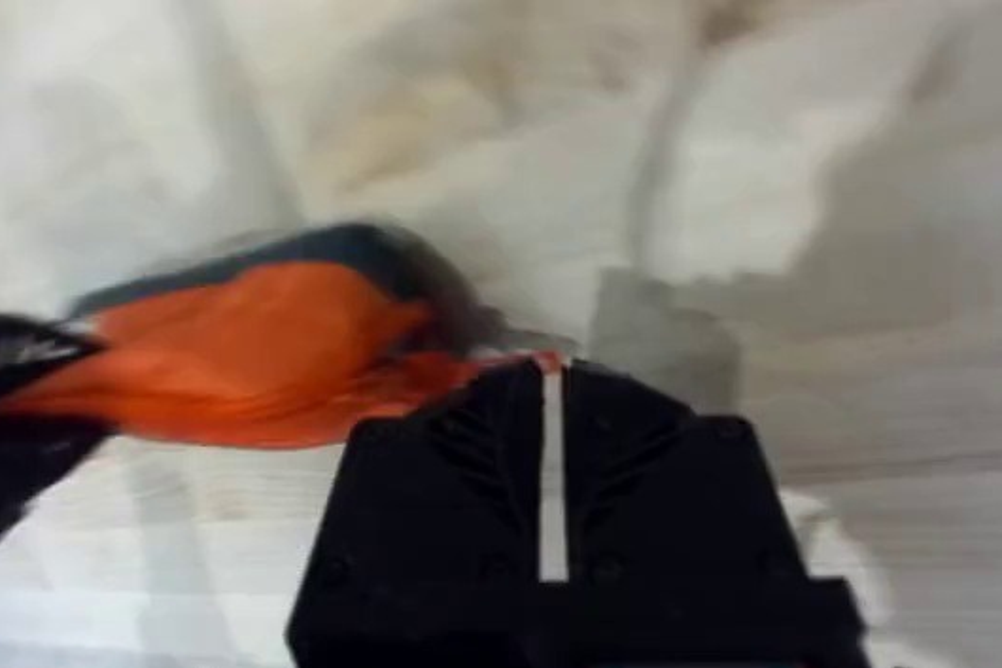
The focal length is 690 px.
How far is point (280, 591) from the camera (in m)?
0.375
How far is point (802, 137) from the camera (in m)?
0.197
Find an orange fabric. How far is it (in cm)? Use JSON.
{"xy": [242, 366], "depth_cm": 22.1}
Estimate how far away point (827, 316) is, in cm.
21.0
